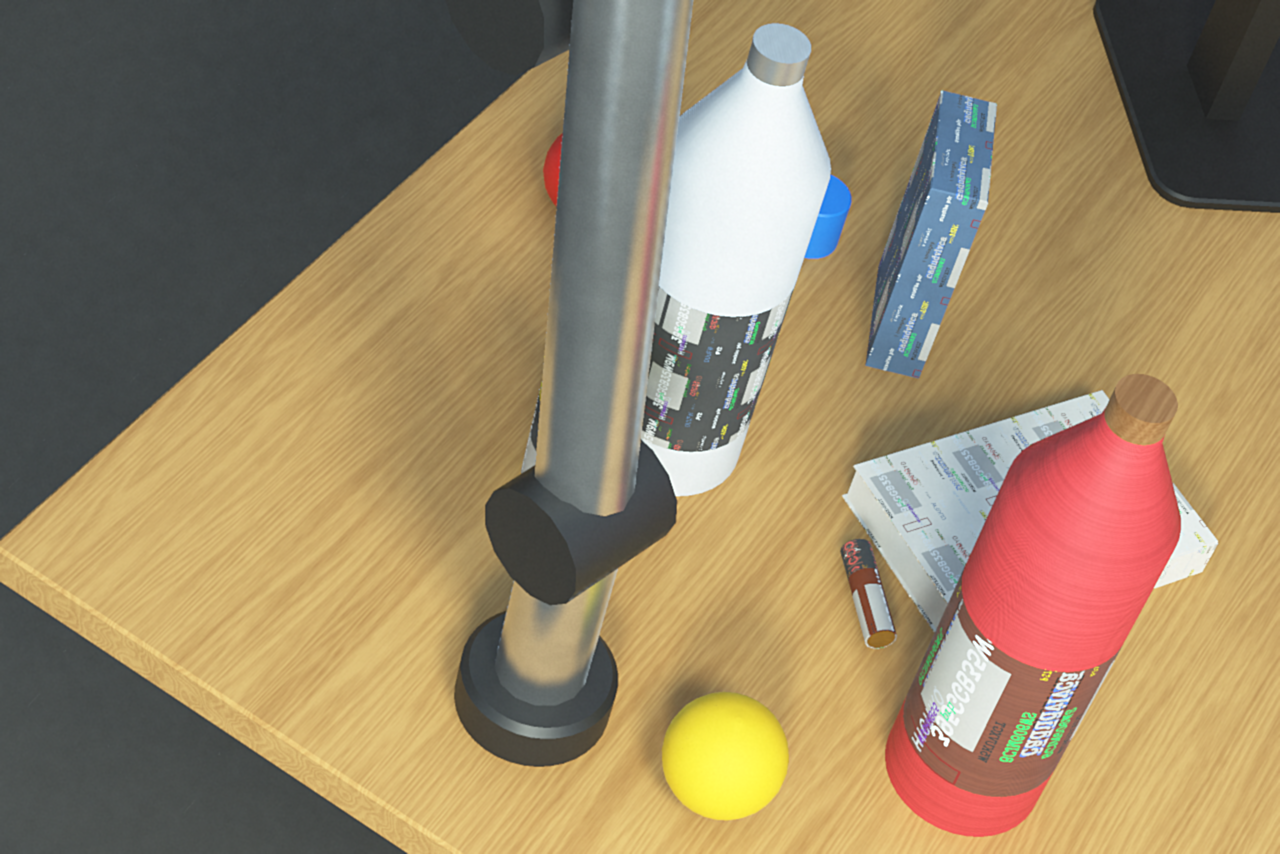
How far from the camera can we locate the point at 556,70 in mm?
1733

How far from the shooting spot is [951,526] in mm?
1494

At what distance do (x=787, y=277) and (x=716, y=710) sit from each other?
23.7cm

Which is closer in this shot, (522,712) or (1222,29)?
(522,712)

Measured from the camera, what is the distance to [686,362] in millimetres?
1424

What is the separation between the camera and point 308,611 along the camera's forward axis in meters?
1.409

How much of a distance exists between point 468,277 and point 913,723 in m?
0.419

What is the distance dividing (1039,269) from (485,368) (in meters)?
0.388

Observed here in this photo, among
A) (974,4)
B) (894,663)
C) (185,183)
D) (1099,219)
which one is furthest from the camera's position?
(185,183)

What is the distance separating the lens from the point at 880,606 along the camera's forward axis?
1460 mm

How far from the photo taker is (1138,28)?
6.105 feet

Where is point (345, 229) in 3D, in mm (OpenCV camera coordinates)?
(-278, -187, 2443)

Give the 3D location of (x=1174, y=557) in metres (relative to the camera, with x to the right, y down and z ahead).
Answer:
(0.312, 0.076, 1.511)

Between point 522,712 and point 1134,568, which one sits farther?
point 522,712

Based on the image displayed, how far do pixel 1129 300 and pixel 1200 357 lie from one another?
0.199ft

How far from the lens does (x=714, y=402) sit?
144.9 cm

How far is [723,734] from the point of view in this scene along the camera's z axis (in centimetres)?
132.6
